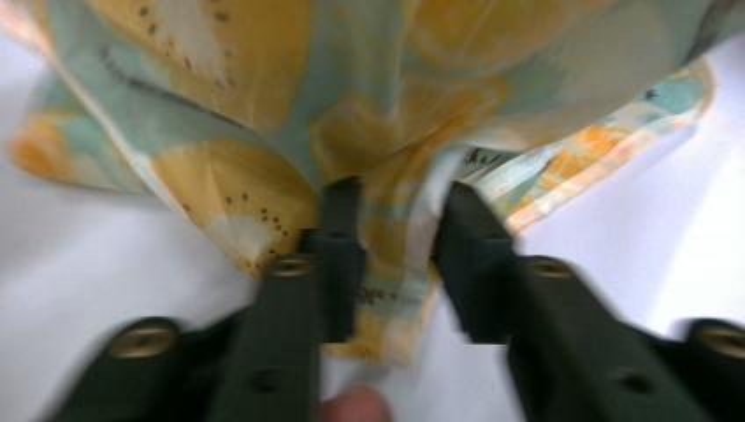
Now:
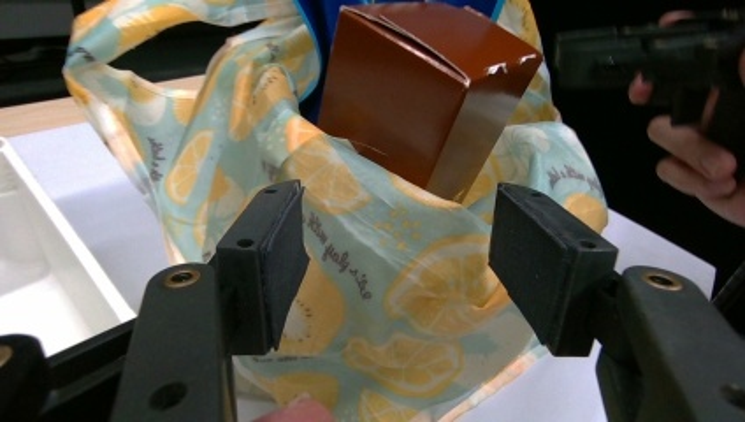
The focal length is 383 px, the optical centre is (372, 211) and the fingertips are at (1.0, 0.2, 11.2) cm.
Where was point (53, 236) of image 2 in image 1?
out of view
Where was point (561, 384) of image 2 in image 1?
[663, 190]
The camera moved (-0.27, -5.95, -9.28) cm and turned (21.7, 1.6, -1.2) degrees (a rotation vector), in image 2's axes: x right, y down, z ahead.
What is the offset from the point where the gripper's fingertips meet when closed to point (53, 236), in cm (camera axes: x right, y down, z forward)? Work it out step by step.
Same point in image 1: out of view, so can't triangulate
Depth by eye ≈ 18.1 cm
Right of the camera ≈ -15.3 cm
Down from the camera ≈ 1.2 cm
From the fingertips = (right, down, depth) − fingertips = (-15.3, 1.2, 18.1) − (1.0, 0.2, 11.2) = (-16.3, 1.0, 6.9) cm
Between the fingers? no
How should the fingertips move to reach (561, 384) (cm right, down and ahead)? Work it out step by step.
Same point in image 1: (663, 190)
Lens distortion: small
With the camera's turn undone = (663, 190) rotated by (-21.7, -1.6, 1.2) degrees = (661, 345)
Parallax in x = 661 − 561 = 100 px
Pixels from centre = 661 − 372 = 289 px
Depth = (focal length × move right − pixels from centre × move ahead) ÷ parallax = (383 × (-0.27) − 289 × (-9.28)) ÷ 100 = (-103.41 − (-2681.92)) ÷ 100 = 2578.51 ÷ 100 = 25.8 cm
Right of the camera ≈ 12.9 cm
Down from the camera ≈ 11.8 cm
From the fingertips = (right, down, depth) − fingertips = (12.9, 11.8, 25.8) − (1.0, 0.2, 11.2) = (11.9, 11.6, 14.6) cm
Between the fingers? no
